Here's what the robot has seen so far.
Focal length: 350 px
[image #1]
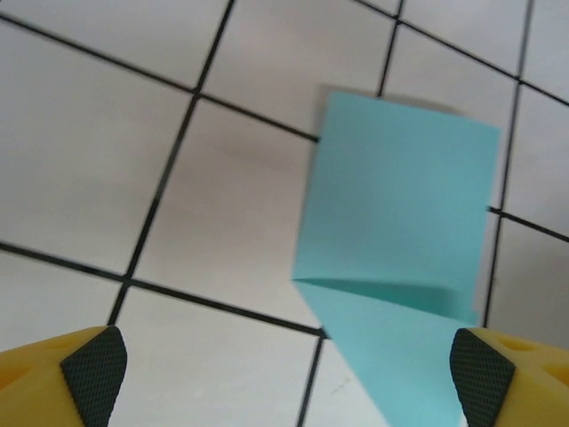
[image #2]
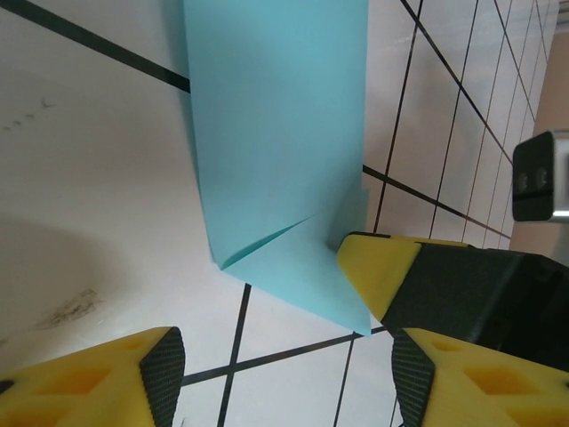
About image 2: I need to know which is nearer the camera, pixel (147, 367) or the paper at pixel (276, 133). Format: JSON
{"value": "pixel (147, 367)"}

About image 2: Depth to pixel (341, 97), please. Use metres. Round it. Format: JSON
{"value_m": 0.17}

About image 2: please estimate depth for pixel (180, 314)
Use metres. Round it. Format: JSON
{"value_m": 0.12}

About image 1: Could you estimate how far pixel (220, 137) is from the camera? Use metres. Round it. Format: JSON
{"value_m": 0.18}

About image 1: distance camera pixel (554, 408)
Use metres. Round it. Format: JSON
{"value_m": 0.06}

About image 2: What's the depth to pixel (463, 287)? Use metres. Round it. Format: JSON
{"value_m": 0.13}

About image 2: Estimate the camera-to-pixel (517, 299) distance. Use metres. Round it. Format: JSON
{"value_m": 0.13}

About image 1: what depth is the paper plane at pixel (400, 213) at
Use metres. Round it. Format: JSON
{"value_m": 0.20}

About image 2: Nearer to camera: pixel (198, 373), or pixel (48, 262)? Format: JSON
{"value": "pixel (48, 262)"}

